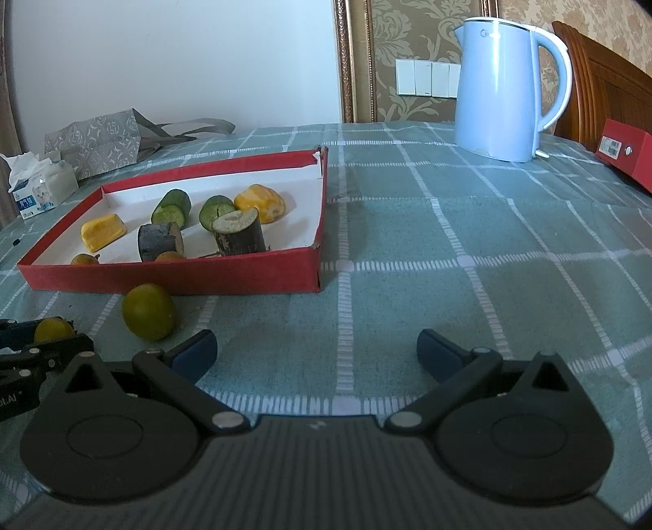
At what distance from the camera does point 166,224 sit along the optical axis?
21.4cm

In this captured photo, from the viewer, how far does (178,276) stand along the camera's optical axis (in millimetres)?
182

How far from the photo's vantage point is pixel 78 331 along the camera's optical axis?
171 millimetres

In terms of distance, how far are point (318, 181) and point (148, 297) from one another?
21.9 cm

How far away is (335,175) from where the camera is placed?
35.0cm

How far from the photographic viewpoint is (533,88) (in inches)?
12.58

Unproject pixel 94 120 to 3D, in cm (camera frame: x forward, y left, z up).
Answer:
(45.0, 45.4, 28.3)

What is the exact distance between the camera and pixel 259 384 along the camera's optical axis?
0.461 feet

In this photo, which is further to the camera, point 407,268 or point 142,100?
point 142,100

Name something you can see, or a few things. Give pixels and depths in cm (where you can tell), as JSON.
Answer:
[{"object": "red box", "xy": [626, 152]}, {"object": "light blue kettle", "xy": [504, 89], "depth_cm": 33.7}]

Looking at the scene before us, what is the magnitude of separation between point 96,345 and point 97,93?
0.939m

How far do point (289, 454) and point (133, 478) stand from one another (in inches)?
1.14

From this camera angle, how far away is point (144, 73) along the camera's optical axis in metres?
0.649

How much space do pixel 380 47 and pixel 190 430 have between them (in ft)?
2.420

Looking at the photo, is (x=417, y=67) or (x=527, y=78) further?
(x=417, y=67)

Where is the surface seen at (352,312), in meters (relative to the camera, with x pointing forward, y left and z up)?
(0.176, -0.021, -0.032)

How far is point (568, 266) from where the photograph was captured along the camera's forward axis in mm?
186

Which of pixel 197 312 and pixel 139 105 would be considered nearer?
pixel 197 312
